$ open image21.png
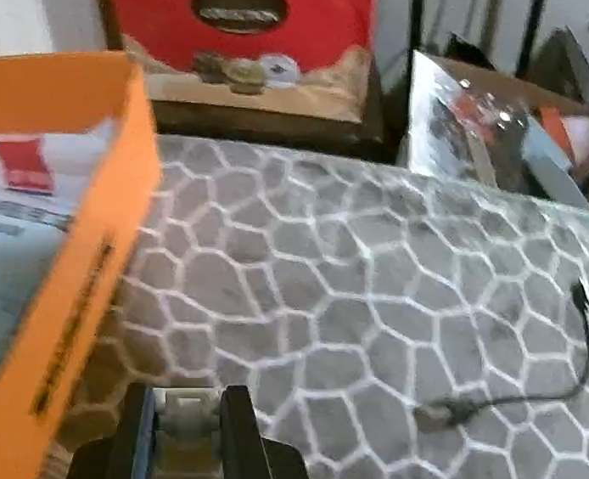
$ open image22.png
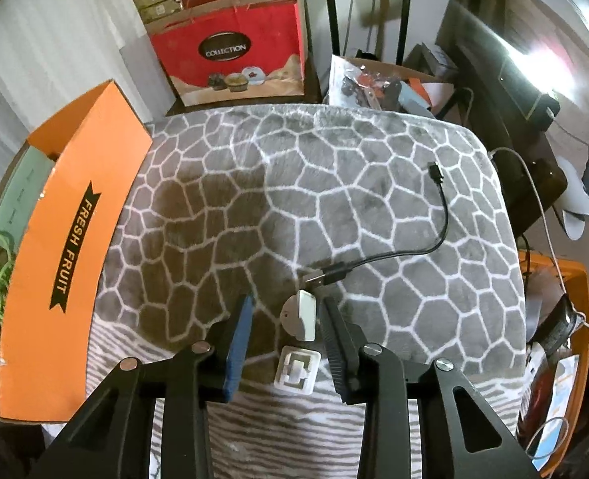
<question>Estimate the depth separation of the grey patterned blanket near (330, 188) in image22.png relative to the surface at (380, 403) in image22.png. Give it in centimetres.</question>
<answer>My estimate is 13.2 cm.</answer>
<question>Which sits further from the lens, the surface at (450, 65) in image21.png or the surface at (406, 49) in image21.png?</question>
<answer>The surface at (406, 49) in image21.png.</answer>
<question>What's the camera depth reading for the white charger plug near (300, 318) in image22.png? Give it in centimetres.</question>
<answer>12.6 cm.</answer>
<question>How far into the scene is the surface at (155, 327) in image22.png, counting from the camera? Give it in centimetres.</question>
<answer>It's 14.6 cm away.</answer>
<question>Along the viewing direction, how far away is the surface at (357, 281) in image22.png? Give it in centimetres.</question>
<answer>The camera is 15.1 cm from the surface at (357, 281) in image22.png.</answer>
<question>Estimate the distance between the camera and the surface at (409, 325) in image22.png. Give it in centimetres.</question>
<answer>I'd estimate 13.6 cm.</answer>
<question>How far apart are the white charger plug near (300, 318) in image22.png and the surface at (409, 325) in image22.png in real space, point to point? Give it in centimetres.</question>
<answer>Straight line: 7.1 cm.</answer>
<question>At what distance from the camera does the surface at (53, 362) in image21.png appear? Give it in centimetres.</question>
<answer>Somewhere near 19.2 cm.</answer>
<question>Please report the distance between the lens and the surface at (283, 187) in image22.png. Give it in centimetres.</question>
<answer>Estimated at 18.5 cm.</answer>
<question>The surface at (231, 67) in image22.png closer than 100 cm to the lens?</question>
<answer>Yes.</answer>
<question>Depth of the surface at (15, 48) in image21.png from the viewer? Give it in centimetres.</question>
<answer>About 49.3 cm.</answer>
